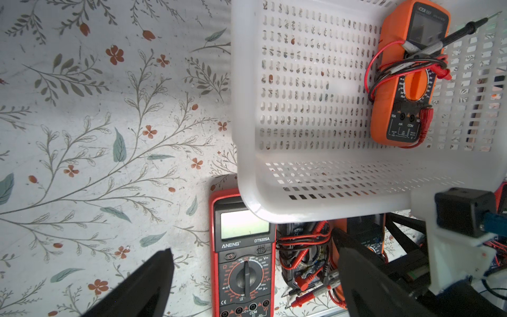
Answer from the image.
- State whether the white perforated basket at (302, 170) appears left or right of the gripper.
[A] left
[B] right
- B
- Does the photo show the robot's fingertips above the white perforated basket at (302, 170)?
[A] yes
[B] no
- B
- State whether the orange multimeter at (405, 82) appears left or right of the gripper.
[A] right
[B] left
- A
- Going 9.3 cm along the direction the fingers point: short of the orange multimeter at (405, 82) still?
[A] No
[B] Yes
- B
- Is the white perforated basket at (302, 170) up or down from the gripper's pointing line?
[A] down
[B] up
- A
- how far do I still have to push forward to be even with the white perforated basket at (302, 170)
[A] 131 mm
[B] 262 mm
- A
